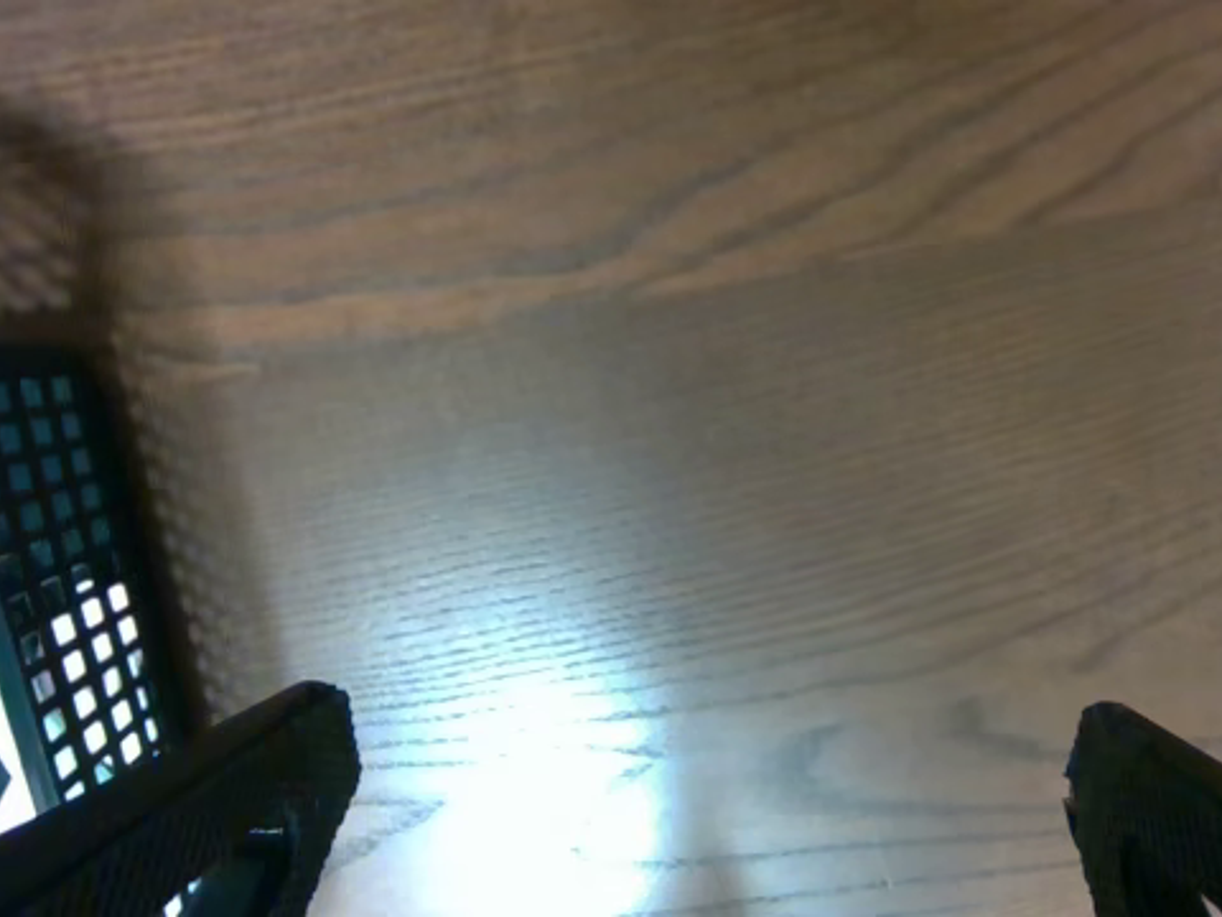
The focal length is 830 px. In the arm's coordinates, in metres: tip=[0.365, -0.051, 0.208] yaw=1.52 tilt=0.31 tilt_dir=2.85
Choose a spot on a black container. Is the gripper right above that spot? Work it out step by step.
Black container: at (14, 482)
Where the gripper would land: (663, 474)
Gap right in the image ~ -0.194 m
Gap up in the image ~ 0.006 m
Image right, in the arm's axes = (cos(yaw), sin(yaw)) = (cos(1.52), sin(1.52)) = (0.051, 0.999)
Image up, in the arm's axes = (-sin(yaw), cos(yaw)) = (-0.999, 0.051)
Move = gap right * image right + gap up * image up = -0.194 * (0.051, 0.999) + 0.006 * (-0.999, 0.051) = (-0.016, -0.194) m
Target = tip + move = (0.365, -0.051) + (-0.016, -0.194) = (0.349, -0.245) m
Length of the move = sqrt((-0.016)**2 + (-0.194)**2) = 0.195 m
Lined up (within 0.02 m)? 0.195 >= 0.02, so no
